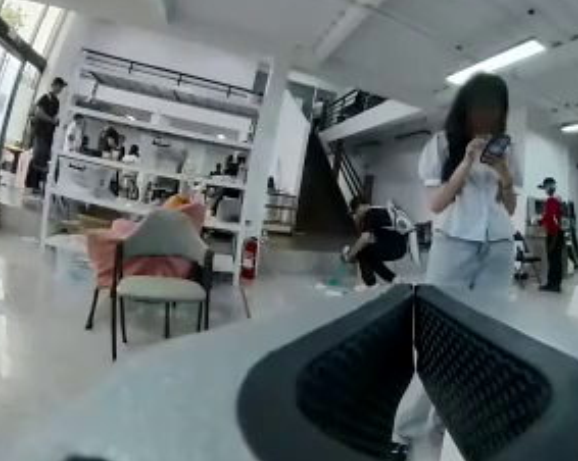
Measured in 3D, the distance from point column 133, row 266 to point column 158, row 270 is 14.8 centimeters.
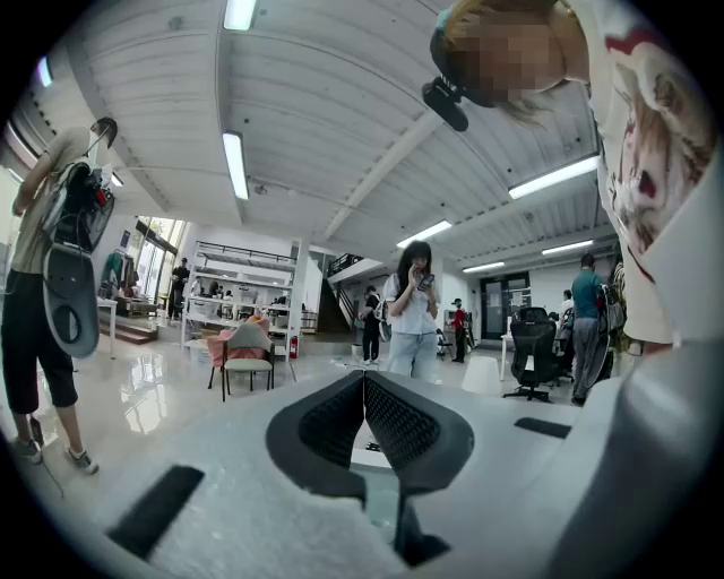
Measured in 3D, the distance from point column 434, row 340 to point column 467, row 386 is 40.6 centimeters.
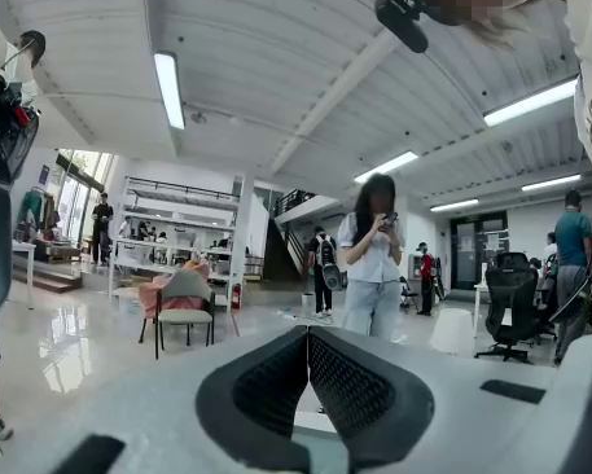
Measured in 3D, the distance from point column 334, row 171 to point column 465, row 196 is 329.1 centimeters.
